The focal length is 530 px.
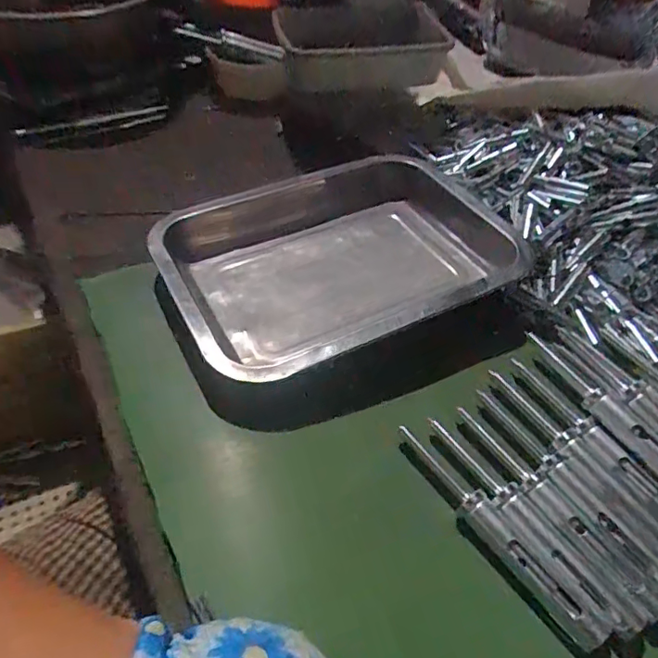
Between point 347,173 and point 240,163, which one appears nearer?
point 347,173

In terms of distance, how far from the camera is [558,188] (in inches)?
17.91

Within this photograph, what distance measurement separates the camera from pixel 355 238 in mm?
458

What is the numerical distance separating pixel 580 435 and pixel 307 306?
20.6 cm

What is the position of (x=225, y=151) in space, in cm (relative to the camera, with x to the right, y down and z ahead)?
(-12.0, -20.6, 61.8)

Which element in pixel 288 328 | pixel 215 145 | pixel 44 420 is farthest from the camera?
pixel 44 420

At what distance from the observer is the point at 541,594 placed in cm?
27.1

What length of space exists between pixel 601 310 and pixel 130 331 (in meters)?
0.379

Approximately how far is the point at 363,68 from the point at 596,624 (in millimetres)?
489

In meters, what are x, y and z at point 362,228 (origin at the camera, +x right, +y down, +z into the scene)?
(0.030, -0.088, 0.467)

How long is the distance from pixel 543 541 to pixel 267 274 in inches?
10.48

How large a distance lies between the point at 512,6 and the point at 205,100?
39.8 centimetres

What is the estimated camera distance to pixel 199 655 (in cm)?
19.2

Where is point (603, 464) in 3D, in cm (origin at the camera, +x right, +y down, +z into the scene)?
(16.6, 8.2, 32.2)

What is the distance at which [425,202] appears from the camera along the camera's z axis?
0.467 metres

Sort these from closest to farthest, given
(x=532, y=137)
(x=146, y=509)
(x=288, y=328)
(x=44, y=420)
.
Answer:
(x=146, y=509), (x=288, y=328), (x=532, y=137), (x=44, y=420)

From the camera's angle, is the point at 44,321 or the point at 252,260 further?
the point at 44,321

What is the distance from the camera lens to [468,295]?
369 millimetres

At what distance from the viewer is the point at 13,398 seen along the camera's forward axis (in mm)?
835

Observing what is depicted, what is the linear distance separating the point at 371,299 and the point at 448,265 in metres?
0.072

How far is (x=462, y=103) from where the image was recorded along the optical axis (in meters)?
0.566

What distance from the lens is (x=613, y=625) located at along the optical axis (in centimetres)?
25.7

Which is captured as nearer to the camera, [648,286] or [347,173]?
[648,286]
